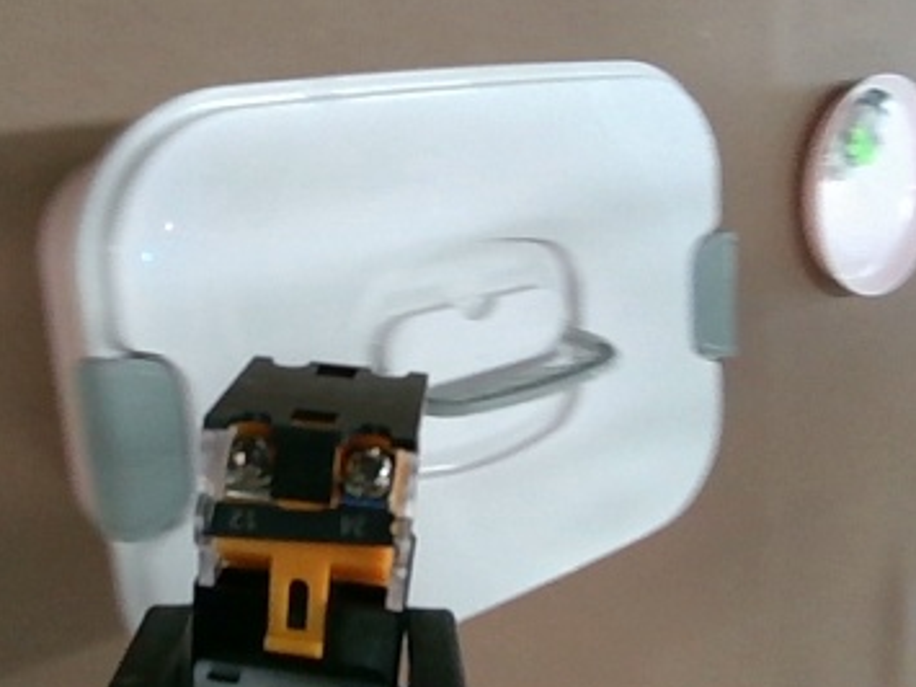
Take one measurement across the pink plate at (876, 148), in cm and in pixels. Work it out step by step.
Real span ≈ 18.4 cm
Edge pixels: (873, 76), (873, 295)
Apparent span = 295 − 76 = 219 px
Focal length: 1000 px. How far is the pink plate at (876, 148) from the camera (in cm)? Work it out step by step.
Depth = focal length × real span / apparent span = 1000 × 18.4 / 219 = 84.0 cm
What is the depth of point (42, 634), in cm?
49.6
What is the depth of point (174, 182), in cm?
34.4
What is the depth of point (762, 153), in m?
0.769
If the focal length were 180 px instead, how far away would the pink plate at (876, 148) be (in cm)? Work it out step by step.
Depth = focal length × real span / apparent span = 180 × 18.4 / 219 = 15.1 cm
